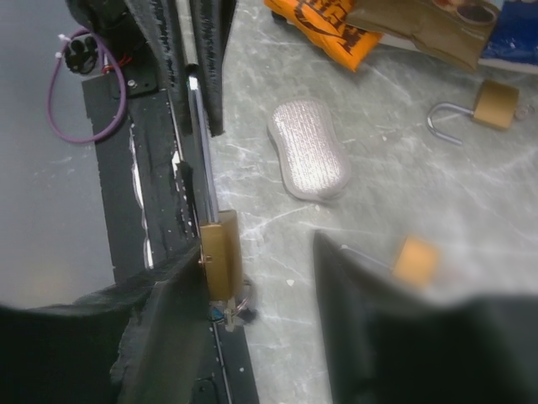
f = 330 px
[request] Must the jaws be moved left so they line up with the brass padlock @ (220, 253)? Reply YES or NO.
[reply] YES
